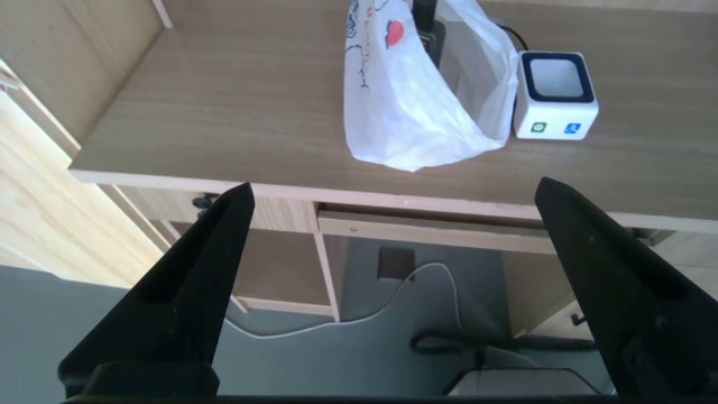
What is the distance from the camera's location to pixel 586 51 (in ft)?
2.05

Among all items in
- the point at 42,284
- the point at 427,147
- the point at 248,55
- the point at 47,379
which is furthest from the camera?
the point at 42,284

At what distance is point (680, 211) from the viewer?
446 millimetres

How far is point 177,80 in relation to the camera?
0.57 metres

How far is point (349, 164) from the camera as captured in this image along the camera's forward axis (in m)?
0.48

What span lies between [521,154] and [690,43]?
1.456ft

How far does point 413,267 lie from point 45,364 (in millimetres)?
1082

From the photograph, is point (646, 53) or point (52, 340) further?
point (52, 340)

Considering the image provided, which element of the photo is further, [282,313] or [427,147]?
[282,313]

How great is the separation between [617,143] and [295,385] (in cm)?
89.0

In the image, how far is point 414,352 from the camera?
1.00 meters

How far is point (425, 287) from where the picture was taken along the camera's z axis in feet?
3.63

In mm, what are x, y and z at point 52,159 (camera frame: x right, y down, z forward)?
(-441, -69, 531)

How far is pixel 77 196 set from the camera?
2.018ft

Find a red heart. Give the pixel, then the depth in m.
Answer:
(393, 30), 0.382 m

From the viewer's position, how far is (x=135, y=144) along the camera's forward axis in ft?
1.62

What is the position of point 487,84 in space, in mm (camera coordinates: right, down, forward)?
(166, -156, 468)

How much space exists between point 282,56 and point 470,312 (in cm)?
84.7
